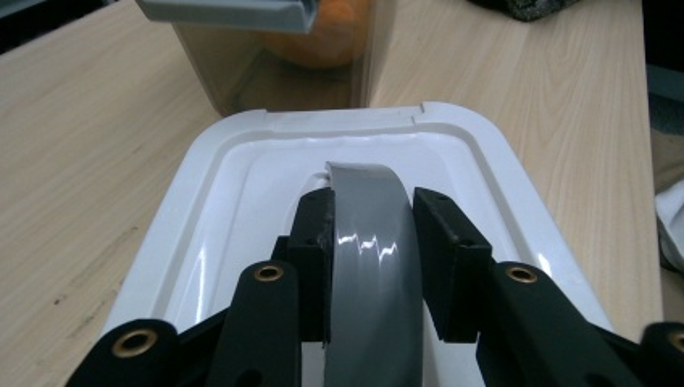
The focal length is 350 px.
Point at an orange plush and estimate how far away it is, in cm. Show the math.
Location: (323, 49)
Endpoints: (260, 34), (367, 34)
Span in the image = 367 - 260 = 107 px
Physical span: about 6.5 cm
Depth = focal length * physical span / span in the image = 350 * 6.5 / 107 = 21.3 cm
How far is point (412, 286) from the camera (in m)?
0.088
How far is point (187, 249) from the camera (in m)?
0.190
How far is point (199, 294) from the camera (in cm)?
17.9
